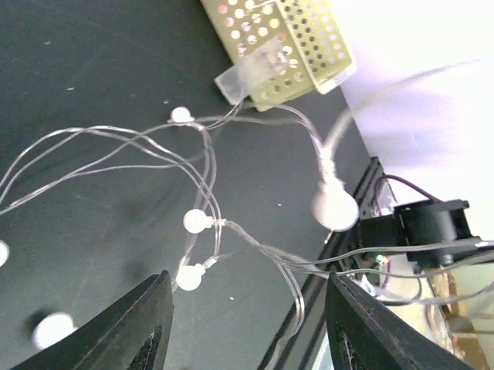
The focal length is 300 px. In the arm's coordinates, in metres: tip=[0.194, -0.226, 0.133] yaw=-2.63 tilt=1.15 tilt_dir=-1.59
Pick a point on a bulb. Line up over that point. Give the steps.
Bulb: at (55, 327)
Going straight down, the gripper lands at: (84, 309)
Error right in the image ~ -0.013 m
Error up in the image ~ -0.010 m
Image right, in the arm's axes = (cos(yaw), sin(yaw)) = (cos(-2.63), sin(-2.63)) = (-0.872, -0.490)
Image up, in the arm's axes = (-sin(yaw), cos(yaw)) = (0.490, -0.872)
Move = error right * image right + error up * image up = -0.013 * (-0.872, -0.490) + (-0.010) * (0.490, -0.872) = (0.006, 0.015) m
New position = tip + move = (0.194, -0.226) + (0.006, 0.015) = (0.200, -0.211) m
Distance to move = sqrt(0.006**2 + 0.015**2) = 0.016 m
Lined up to begin with (within 0.02 m)? 0.016 < 0.02, so yes
